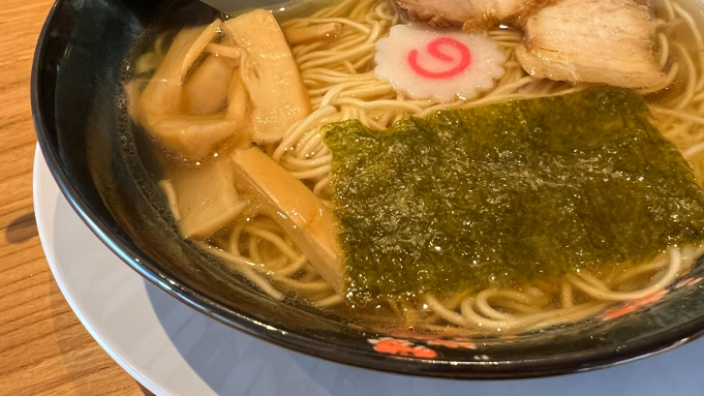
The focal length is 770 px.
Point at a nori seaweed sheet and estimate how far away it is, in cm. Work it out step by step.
Pixel: (511, 195)
Opposite edges: (337, 211), (694, 177)
Size in the image = sqrt((694 - 337)^2 + (211 - 177)^2) = 359 px
Physical size: about 9.3 cm
Distance from the camera = focal length * physical size / size in the image = 770 * 9.3 / 359 = 19.9 cm
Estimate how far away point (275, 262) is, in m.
0.198
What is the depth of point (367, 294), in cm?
18.5
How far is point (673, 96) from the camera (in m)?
0.239
